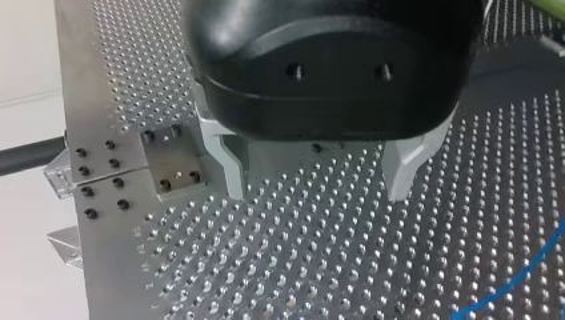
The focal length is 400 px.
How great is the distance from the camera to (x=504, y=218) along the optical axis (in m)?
0.40

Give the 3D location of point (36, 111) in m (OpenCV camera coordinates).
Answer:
(-0.346, -0.085, 0.562)

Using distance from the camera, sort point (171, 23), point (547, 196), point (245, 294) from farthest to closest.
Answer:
point (171, 23)
point (547, 196)
point (245, 294)

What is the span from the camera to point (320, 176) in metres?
0.43

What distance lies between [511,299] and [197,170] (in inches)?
12.38

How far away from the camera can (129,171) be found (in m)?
0.43

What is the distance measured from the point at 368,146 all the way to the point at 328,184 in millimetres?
78

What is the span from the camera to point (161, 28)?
0.63 metres

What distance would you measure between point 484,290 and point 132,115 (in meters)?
0.42

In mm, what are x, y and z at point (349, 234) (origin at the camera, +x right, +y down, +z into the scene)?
(60, 59, 387)

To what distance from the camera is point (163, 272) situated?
354 mm

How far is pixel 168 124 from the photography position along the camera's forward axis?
48.1 cm

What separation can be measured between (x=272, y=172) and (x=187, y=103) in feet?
0.53

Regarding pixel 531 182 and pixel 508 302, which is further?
pixel 531 182

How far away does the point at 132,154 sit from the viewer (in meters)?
0.45

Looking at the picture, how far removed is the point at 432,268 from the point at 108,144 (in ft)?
1.19

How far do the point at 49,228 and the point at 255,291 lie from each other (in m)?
0.23

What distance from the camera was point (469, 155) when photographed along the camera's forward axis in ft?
1.51

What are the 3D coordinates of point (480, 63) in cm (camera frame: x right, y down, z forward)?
(28.0, -15.9, 59.0)

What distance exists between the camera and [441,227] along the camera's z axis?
15.36 inches

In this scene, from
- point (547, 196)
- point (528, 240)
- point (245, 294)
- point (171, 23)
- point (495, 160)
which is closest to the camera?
point (245, 294)

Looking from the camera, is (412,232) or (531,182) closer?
(412,232)

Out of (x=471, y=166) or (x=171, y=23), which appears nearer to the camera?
(x=471, y=166)
